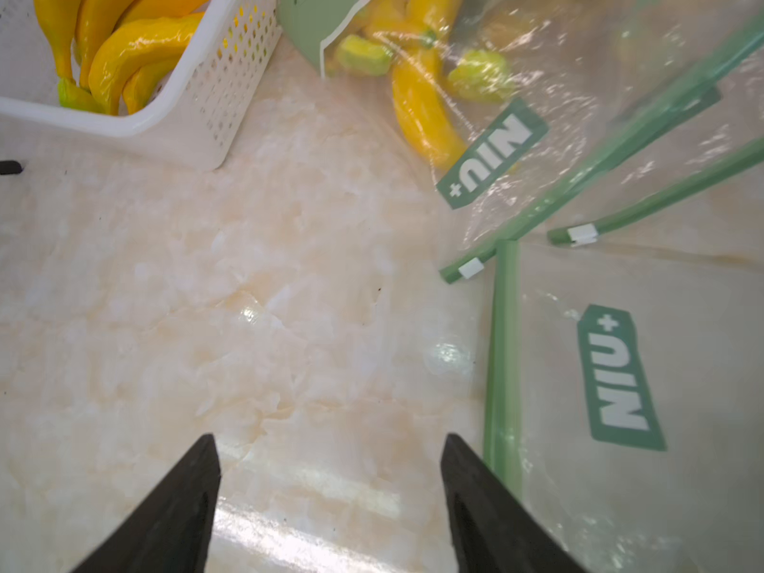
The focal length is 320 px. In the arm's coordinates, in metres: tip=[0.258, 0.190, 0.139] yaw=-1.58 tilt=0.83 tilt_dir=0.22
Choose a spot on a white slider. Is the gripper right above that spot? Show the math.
White slider: at (471, 269)
Spot straight below the gripper: (386, 422)
Gap right in the picture ≈ 0.066 m
Gap up in the picture ≈ 0.097 m
Picture right, in the arm's axes = (cos(yaw), sin(yaw)) = (cos(-1.58), sin(-1.58)) = (-0.009, -1.000)
Picture up, in the arm's axes = (-sin(yaw), cos(yaw)) = (1.000, -0.009)
Move = gap right × picture right + gap up × picture up = 0.066 × (-0.009, -1.000) + 0.097 × (1.000, -0.009) = (0.096, -0.067) m
Target = tip + move = (0.258, 0.190) + (0.096, -0.067) = (0.354, 0.123) m
Length of the move = √(0.096² + (-0.067)²) = 0.117 m
Lined up (within 0.02 m)? 0.117 ≥ 0.02, so no
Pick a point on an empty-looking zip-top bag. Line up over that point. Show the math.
Empty-looking zip-top bag: at (657, 397)
Spot straight below the gripper: (386, 422)
Gap right in the picture ≈ 0.158 m
Gap up in the picture ≈ 0.015 m
Picture right, in the arm's axes = (cos(yaw), sin(yaw)) = (cos(-1.58), sin(-1.58)) = (-0.009, -1.000)
Picture up, in the arm's axes = (-sin(yaw), cos(yaw)) = (1.000, -0.009)
Move = gap right × picture right + gap up × picture up = 0.158 × (-0.009, -1.000) + 0.015 × (1.000, -0.009) = (0.014, -0.158) m
Target = tip + move = (0.258, 0.190) + (0.014, -0.158) = (0.272, 0.032) m
Length of the move = √(0.014² + (-0.158)²) = 0.159 m
Lined up already (within 0.02 m)? 0.159 ≥ 0.02, so no
